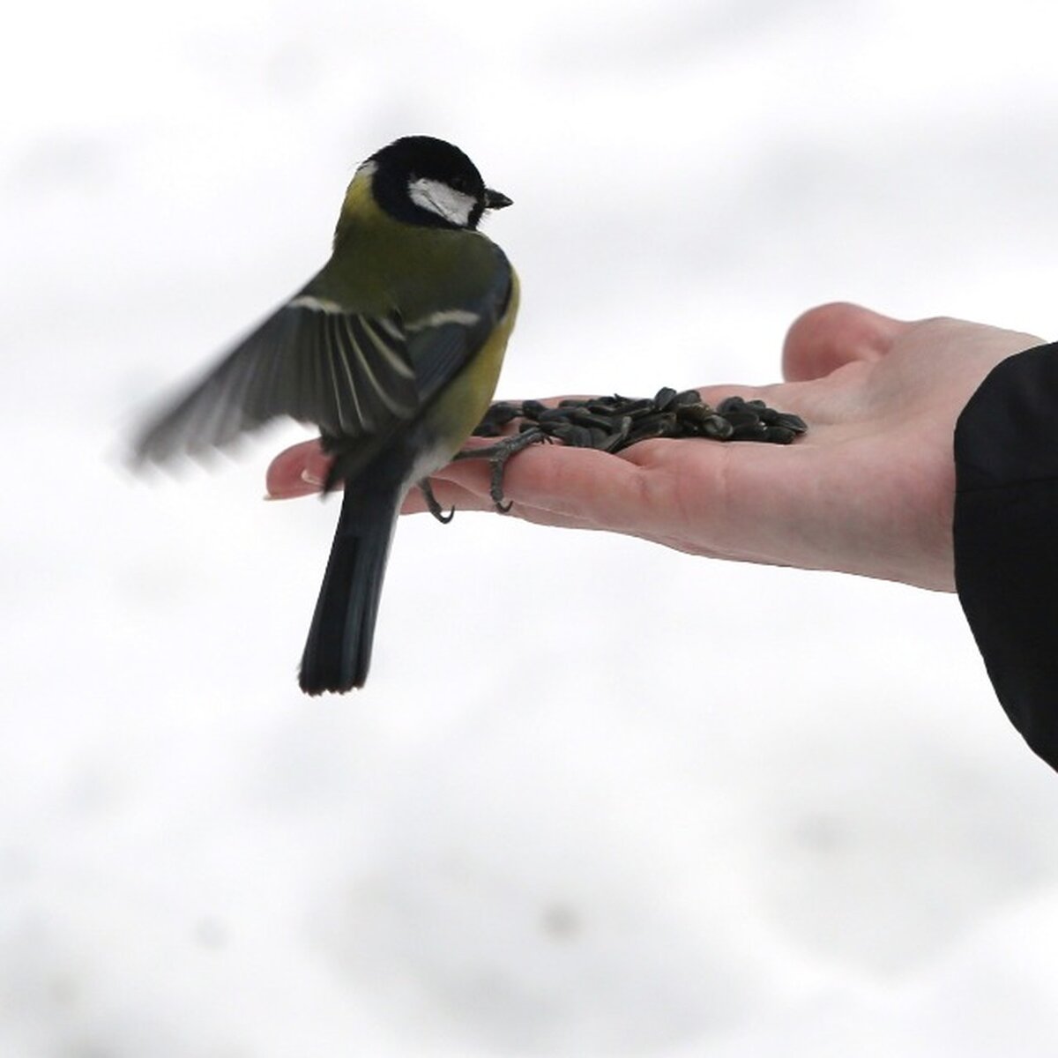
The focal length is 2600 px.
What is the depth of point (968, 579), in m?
0.529
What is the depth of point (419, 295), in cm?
60.6
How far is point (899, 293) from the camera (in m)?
0.852
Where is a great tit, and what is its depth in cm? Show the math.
Position in the image: (372, 368)
Edges: (305, 689), (440, 139)
Size in the image = √((440 - 305)² + (689 - 139)²) = 566 px
True size ≈ 13.0 cm
Distance = focal length × true size / size in the image = 2600 × 13.0 / 566 = 59.7 cm
